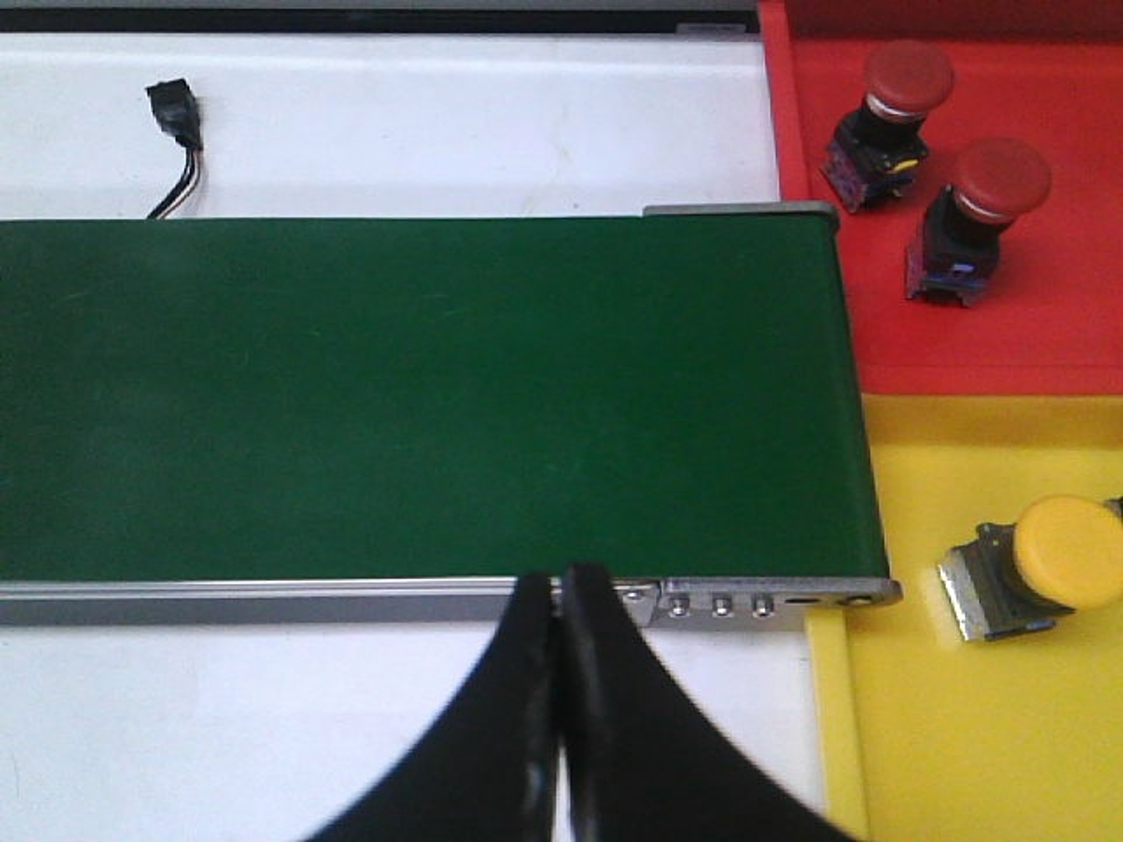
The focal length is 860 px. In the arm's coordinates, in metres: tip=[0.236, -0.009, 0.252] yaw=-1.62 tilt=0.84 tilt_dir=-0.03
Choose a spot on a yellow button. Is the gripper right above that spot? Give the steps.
Yellow button: pixel (1065, 535)
Where the gripper would land: (595, 778)
Offset right in the picture ~ 0.157 m
Offset up in the picture ~ 0.065 m
Picture right, in the arm's axes = (cos(yaw), sin(yaw)) = (cos(-1.62), sin(-1.62)) = (-0.049, -0.999)
Picture up, in the arm's axes = (-sin(yaw), cos(yaw)) = (0.999, -0.049)
Move = offset right * picture right + offset up * picture up = 0.157 * (-0.049, -0.999) + 0.065 * (0.999, -0.049) = (0.057, -0.160) m
Goal = tip + move = (0.236, -0.009) + (0.057, -0.160) = (0.293, -0.169) m
Distance to move = sqrt(0.057**2 + (-0.160)**2) = 0.170 m
Lined up (within 0.02 m)? 0.170 >= 0.02, so no
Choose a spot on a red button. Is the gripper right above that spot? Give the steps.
Red button: pixel (909, 78)
Where the gripper would land: (595, 778)
Offset right in the picture ~ 0.145 m
Offset up in the picture ~ 0.265 m
Picture right, in the arm's axes = (cos(yaw), sin(yaw)) = (cos(-1.62), sin(-1.62)) = (-0.049, -0.999)
Picture up, in the arm's axes = (-sin(yaw), cos(yaw)) = (0.999, -0.049)
Move = offset right * picture right + offset up * picture up = 0.145 * (-0.049, -0.999) + 0.265 * (0.999, -0.049) = (0.258, -0.158) m
Goal = tip + move = (0.236, -0.009) + (0.258, -0.158) = (0.494, -0.167) m
Distance to move = sqrt(0.258**2 + (-0.158)**2) = 0.303 m
Lined up (within 0.02 m)? 0.303 >= 0.02, so no
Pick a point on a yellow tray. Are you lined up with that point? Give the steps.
Yellow tray: pixel (957, 741)
Where the gripper would land: (595, 778)
Offset right in the picture ~ 0.137 m
Offset up in the picture ~ 0.011 m
Picture right, in the arm's axes = (cos(yaw), sin(yaw)) = (cos(-1.62), sin(-1.62)) = (-0.049, -0.999)
Picture up, in the arm's axes = (-sin(yaw), cos(yaw)) = (0.999, -0.049)
Move = offset right * picture right + offset up * picture up = 0.137 * (-0.049, -0.999) + 0.011 * (0.999, -0.049) = (0.004, -0.137) m
Goal = tip + move = (0.236, -0.009) + (0.004, -0.137) = (0.240, -0.146) m
Distance to move = sqrt(0.004**2 + (-0.137)**2) = 0.137 m
Lined up (within 0.02 m)? 0.137 >= 0.02, so no
